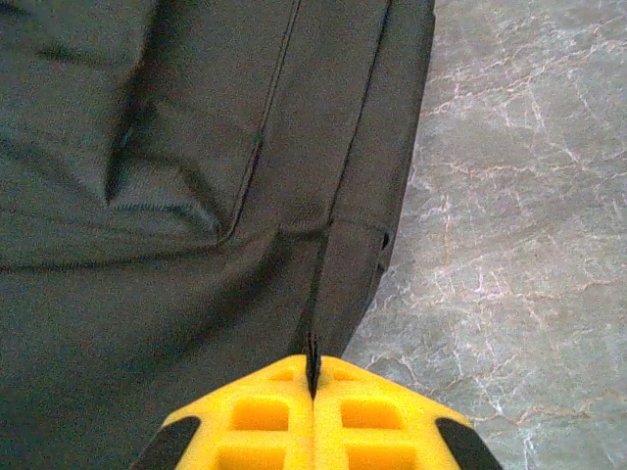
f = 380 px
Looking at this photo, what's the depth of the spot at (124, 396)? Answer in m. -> Looks like 0.177 m.
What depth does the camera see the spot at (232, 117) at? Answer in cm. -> Approximately 21.4 cm.
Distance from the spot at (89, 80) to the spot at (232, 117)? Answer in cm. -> About 7.6 cm.
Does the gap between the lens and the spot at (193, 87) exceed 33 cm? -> No
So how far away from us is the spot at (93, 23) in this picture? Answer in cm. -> Depth: 20.7 cm.
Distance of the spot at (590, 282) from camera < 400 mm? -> Yes
